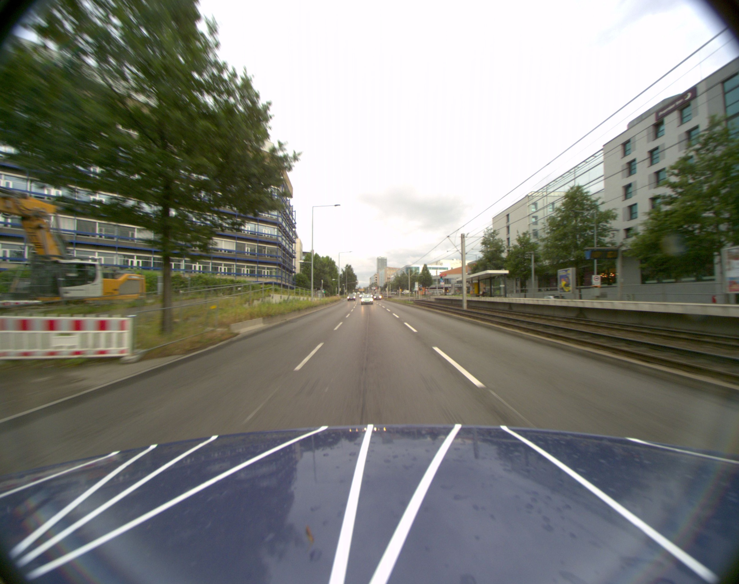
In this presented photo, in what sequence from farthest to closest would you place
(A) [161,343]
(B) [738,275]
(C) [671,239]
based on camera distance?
(C) [671,239] → (B) [738,275] → (A) [161,343]

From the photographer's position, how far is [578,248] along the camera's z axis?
32.4 meters

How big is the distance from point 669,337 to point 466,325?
7246mm

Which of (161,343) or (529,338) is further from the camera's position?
(529,338)

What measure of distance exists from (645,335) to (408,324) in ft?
29.4

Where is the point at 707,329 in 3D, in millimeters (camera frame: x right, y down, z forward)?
(12854, 1329, 9913)

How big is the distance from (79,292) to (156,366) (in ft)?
34.0

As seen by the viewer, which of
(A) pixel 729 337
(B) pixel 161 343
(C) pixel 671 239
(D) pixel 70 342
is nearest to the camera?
(D) pixel 70 342

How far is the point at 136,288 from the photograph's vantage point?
1515 centimetres

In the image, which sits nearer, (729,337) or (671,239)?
(729,337)

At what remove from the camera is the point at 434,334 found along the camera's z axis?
1012 cm

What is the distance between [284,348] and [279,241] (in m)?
44.8

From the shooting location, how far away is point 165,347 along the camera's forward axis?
23.9 ft

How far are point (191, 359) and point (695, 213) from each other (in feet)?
101

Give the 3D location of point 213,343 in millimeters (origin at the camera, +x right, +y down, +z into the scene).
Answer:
(-5164, 1599, 8535)

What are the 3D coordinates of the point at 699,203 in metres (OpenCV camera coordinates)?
(22.80, -6.33, 18.01)

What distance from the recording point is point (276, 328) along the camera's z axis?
13.2 metres

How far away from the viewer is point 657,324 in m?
11.7

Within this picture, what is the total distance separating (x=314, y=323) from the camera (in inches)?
590

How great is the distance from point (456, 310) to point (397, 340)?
685 inches

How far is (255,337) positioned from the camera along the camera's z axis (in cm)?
1058

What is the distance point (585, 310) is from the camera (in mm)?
15683

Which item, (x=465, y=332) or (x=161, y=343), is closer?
(x=161, y=343)
